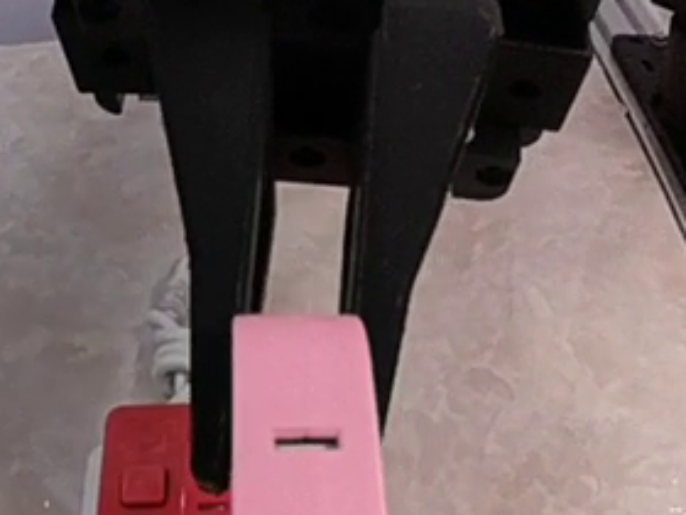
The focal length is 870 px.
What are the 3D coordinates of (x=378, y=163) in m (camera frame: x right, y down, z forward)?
(0.005, -0.014, 0.126)

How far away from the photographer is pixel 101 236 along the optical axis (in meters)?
0.443

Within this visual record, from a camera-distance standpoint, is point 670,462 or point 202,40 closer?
point 202,40

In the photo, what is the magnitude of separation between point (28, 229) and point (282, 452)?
0.393 meters

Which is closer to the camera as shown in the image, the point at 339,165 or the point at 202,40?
the point at 202,40

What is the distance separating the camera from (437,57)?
0.422ft

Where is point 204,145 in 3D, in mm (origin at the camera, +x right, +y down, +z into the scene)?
(-20, -16, 126)

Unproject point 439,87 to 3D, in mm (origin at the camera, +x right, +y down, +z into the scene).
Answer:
(15, -25, 128)

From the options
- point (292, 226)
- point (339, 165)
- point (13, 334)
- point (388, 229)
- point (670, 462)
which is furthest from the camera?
point (292, 226)

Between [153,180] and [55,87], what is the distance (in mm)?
144

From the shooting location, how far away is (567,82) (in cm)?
16.2

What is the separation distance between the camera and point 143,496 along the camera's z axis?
219 millimetres

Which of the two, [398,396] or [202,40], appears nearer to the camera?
[202,40]

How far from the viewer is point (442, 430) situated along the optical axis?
1.153 ft

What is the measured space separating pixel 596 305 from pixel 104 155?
0.292 meters

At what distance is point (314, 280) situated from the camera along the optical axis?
417 mm

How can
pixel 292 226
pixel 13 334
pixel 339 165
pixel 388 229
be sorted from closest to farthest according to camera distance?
pixel 388 229, pixel 339 165, pixel 13 334, pixel 292 226

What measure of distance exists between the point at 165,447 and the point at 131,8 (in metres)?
0.135

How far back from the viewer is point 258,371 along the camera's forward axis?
0.100 m

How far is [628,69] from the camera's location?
55.5cm

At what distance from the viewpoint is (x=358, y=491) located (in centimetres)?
9.0

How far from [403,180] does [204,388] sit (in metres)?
0.042

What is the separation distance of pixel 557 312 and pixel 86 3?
0.306 m
